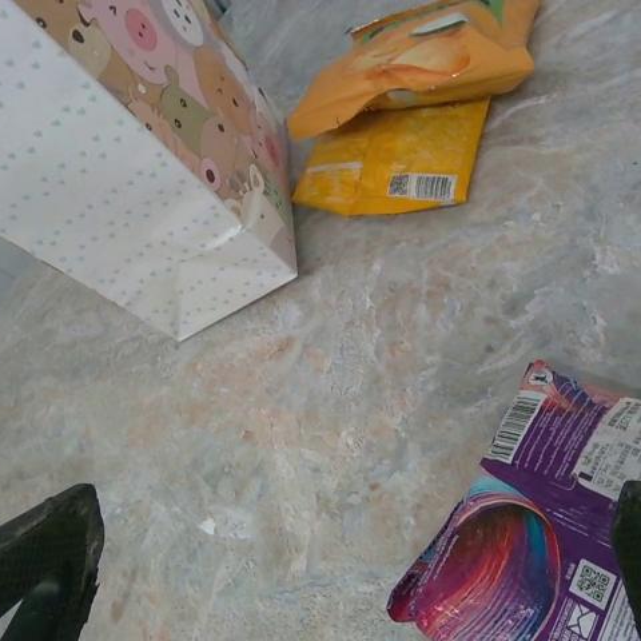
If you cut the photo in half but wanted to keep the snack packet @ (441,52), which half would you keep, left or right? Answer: right
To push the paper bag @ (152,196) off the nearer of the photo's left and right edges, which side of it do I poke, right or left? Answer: right
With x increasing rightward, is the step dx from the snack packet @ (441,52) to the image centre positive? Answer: no
